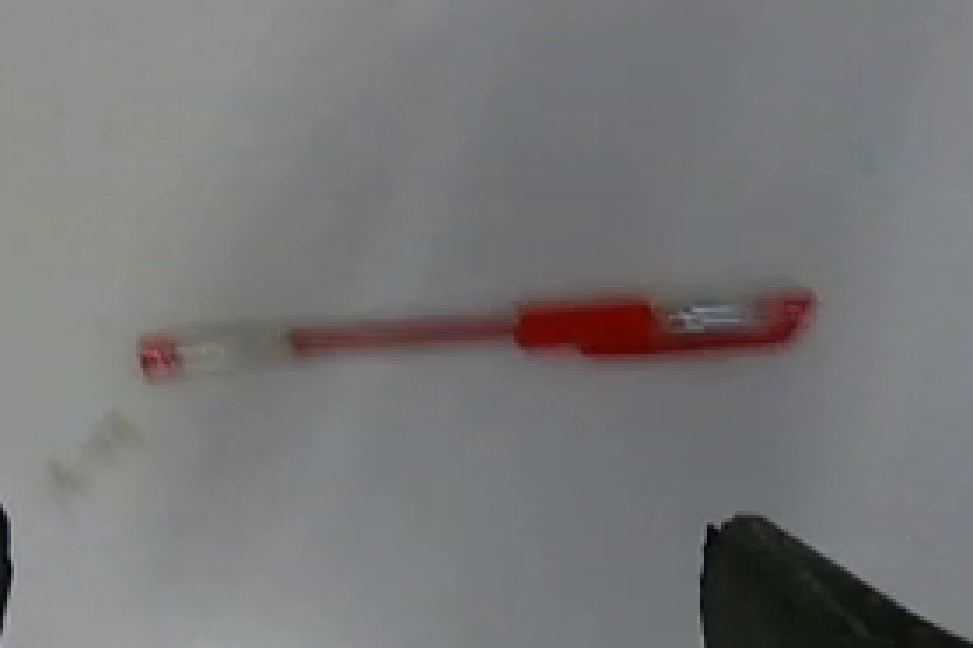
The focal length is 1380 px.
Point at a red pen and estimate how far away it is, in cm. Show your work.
Pixel: (600, 327)
Endpoints: (140, 350), (811, 317)
Apparent span = √((811 − 140)² + (350 − 317)²) = 672 px
Physical span ≈ 15.0 cm
Depth = focal length × physical span / apparent span = 1380 × 15.0 / 672 = 30.8 cm
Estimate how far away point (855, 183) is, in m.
0.308
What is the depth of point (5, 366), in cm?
31.1
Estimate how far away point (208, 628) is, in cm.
30.6
